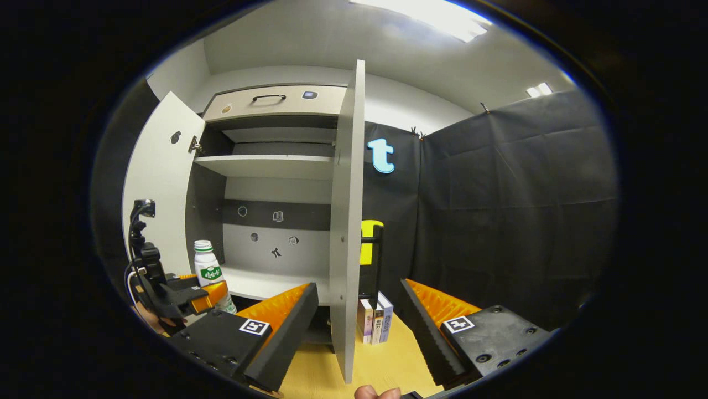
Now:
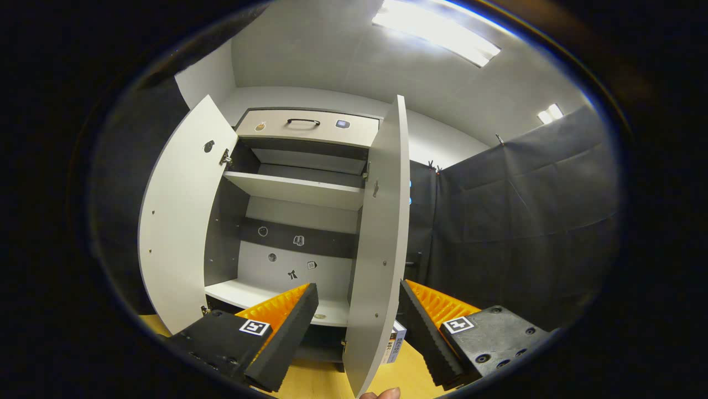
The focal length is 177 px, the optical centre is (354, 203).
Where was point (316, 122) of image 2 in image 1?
[282, 96]
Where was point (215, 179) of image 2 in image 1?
[186, 168]
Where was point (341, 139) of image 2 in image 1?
[308, 110]
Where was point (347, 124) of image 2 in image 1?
[314, 94]
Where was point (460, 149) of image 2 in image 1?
[445, 116]
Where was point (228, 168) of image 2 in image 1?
[198, 154]
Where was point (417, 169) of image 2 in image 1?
[399, 135]
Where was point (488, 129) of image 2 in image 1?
[474, 98]
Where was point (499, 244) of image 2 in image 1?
[487, 212]
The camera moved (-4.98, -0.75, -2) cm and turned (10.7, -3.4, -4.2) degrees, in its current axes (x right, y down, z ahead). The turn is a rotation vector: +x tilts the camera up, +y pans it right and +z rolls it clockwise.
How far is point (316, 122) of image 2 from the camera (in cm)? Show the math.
In image 1: (282, 96)
Lens distortion: too large to triangulate
Depth by eye ≈ 52.6 cm
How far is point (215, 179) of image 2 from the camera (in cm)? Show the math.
In image 1: (186, 168)
Lens distortion: too large to triangulate
Depth by eye ≈ 39.5 cm
